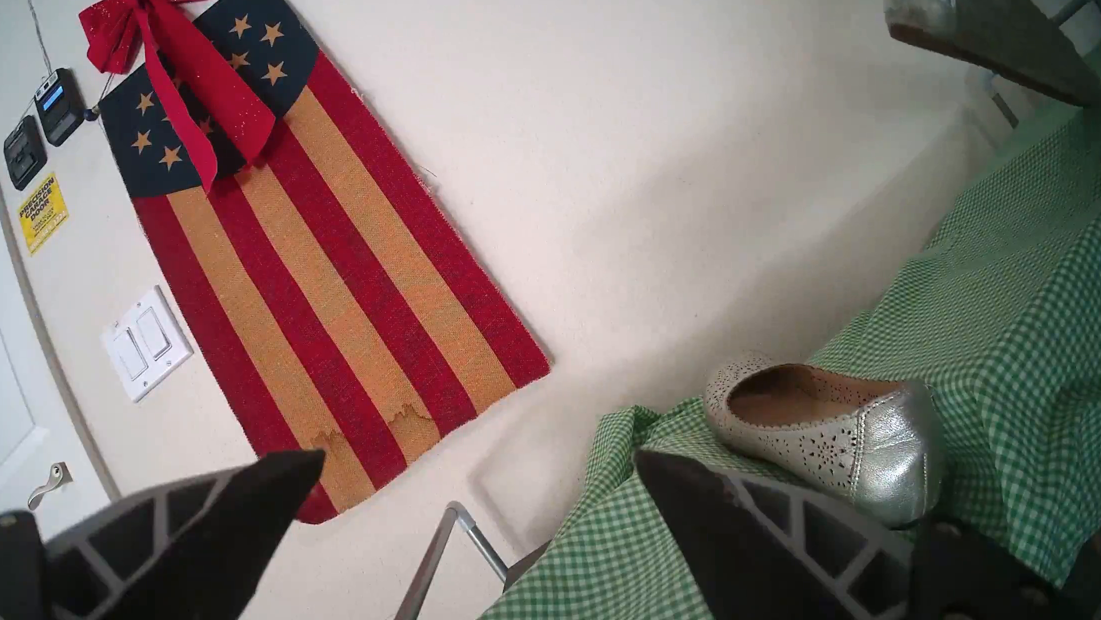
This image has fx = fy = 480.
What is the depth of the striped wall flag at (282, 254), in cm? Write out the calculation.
Actual size ≈ 33.2 cm
Edges: (187, 321), (409, 166)
Apparent size = √((409 - 187)² + (321 - 166)²) = 271 px
Distance from the camera = focal length × actual size / apparent size = 480 × 33.2 / 271 = 58.8 cm
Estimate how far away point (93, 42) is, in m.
0.65
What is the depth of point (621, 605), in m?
0.23
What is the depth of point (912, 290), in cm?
34.4
